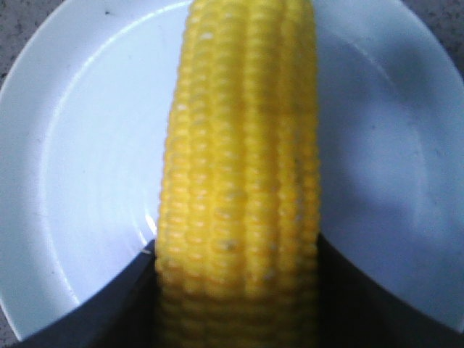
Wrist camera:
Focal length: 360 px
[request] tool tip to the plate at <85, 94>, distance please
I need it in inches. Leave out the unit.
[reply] 3.8
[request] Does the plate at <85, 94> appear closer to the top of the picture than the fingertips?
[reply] yes
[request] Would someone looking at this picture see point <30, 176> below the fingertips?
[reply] no
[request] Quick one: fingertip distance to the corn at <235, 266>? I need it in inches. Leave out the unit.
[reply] 1.3
